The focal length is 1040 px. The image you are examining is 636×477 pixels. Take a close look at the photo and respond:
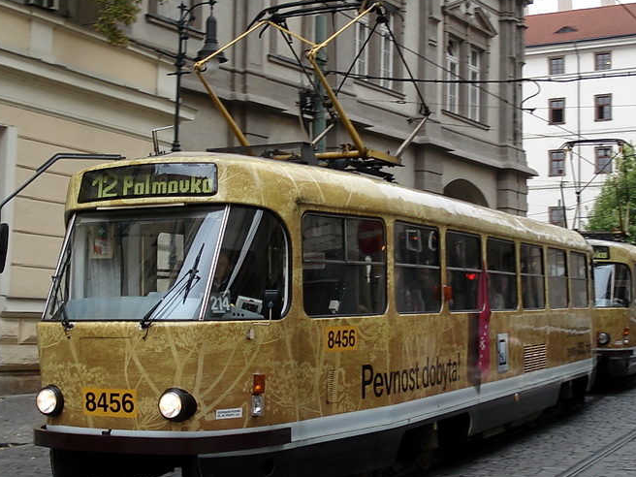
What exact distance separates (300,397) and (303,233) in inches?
47.9

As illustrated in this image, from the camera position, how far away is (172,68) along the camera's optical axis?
18516 millimetres

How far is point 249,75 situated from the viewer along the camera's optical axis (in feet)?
69.0

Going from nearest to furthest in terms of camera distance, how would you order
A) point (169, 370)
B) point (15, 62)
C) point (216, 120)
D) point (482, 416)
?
1. point (169, 370)
2. point (482, 416)
3. point (15, 62)
4. point (216, 120)

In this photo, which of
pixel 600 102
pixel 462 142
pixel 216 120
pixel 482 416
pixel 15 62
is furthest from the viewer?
pixel 600 102

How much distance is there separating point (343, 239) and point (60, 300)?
87.2 inches

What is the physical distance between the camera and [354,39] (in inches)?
977

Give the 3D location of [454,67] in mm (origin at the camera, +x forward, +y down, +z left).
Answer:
(28863, -4767, -3794)

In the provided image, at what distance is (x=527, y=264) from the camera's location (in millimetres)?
12695

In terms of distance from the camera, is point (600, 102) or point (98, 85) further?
point (600, 102)

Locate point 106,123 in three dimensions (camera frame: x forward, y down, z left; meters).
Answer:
(17.06, -1.87, 3.44)

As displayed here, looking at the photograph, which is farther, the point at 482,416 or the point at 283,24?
the point at 283,24

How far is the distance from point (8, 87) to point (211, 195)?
29.9ft

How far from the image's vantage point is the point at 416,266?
30.8 ft

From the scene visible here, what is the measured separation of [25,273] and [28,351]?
114cm

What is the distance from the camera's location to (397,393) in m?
8.77

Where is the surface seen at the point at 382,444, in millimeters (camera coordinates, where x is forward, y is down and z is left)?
(8523, 1682, -527)

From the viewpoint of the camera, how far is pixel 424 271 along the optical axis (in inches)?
375

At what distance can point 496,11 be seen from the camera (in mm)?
31229

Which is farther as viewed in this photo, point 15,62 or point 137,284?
point 15,62

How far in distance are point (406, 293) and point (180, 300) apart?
2.63 m

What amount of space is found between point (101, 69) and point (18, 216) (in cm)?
289

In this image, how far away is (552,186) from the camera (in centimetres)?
7461
